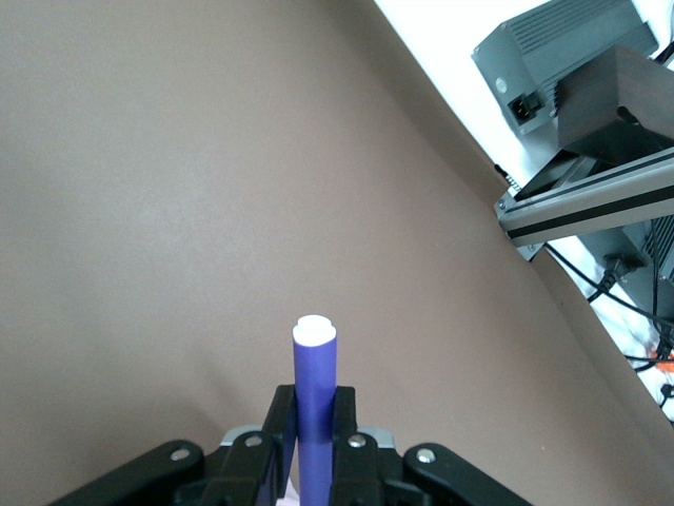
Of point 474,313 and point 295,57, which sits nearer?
point 295,57

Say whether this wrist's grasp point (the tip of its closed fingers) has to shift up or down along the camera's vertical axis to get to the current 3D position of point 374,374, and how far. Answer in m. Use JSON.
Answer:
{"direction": "down", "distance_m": 0.045}

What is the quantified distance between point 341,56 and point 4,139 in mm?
298

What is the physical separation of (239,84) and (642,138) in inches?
15.25

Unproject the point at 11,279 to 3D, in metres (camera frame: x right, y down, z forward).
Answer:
(-0.237, 0.016, 0.291)

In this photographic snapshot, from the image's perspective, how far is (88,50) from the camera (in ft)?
1.085

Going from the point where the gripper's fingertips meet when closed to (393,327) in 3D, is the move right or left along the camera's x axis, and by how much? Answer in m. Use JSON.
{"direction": "right", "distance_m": 0.061}

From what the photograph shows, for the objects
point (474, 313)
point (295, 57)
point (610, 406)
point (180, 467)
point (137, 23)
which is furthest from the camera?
point (610, 406)

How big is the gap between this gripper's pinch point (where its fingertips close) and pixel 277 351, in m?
0.190

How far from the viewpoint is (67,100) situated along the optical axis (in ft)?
1.051

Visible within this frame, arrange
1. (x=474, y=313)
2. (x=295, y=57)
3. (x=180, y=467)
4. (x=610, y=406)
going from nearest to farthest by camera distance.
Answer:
(x=180, y=467), (x=295, y=57), (x=474, y=313), (x=610, y=406)

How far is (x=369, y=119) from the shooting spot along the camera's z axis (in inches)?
16.23

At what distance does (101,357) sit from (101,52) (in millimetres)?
247

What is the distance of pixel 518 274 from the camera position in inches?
17.69

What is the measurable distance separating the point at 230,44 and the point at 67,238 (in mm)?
220

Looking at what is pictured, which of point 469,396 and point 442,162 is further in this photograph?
point 442,162

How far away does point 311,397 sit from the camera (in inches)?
5.67

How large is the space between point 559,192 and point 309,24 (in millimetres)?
295

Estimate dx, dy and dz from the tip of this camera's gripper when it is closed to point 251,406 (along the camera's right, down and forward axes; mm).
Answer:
(-63, 60, 170)

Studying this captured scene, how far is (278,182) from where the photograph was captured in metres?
0.370

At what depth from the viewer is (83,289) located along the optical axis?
306 millimetres

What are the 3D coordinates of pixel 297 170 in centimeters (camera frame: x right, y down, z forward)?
(-4.0, -8.1, 37.9)

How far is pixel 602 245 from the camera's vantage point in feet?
1.601

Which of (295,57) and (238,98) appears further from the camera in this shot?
(295,57)

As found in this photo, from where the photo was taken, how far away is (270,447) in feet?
0.382

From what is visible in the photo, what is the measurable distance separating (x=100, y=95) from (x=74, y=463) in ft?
0.923

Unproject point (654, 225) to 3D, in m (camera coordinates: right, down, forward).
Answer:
(0.360, -0.037, 0.463)
